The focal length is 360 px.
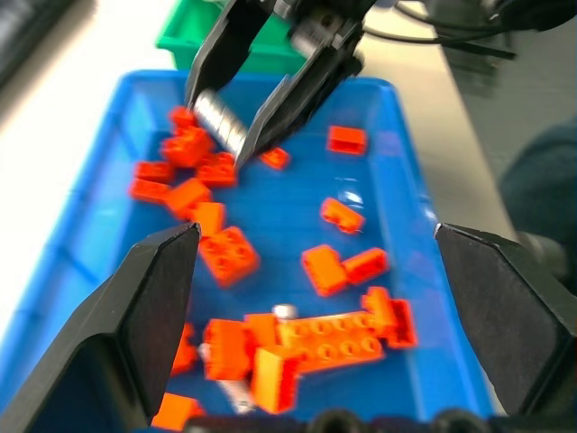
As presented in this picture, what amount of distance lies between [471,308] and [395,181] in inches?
7.04

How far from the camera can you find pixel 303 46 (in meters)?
0.188

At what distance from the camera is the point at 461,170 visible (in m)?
0.312

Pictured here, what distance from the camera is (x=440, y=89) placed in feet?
1.263

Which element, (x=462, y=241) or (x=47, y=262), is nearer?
(x=462, y=241)

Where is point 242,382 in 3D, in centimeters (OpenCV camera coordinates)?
(-2.3, 8.8, 18.9)

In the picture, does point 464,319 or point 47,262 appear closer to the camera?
point 464,319

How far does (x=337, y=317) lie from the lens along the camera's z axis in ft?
0.691

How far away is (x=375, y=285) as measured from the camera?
9.31 inches

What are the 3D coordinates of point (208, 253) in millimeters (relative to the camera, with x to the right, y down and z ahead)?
(-50, 23, 229)

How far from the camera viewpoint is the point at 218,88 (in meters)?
0.212

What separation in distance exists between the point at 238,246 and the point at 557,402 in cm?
18.6

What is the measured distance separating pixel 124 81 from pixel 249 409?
249 mm

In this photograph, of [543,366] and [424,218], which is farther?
[424,218]

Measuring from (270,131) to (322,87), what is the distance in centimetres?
3.5

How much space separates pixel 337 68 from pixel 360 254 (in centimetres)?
12.7

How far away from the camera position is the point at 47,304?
176 mm

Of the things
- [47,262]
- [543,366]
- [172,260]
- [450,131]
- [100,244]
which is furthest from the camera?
[450,131]

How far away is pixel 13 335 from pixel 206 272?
107mm

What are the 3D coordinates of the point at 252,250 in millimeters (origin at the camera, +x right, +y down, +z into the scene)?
(-23, 23, 250)

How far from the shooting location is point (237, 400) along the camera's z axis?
0.185 metres

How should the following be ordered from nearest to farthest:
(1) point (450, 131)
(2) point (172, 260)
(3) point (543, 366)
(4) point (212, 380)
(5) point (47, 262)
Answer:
(3) point (543, 366)
(2) point (172, 260)
(5) point (47, 262)
(4) point (212, 380)
(1) point (450, 131)

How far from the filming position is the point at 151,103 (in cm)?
29.7
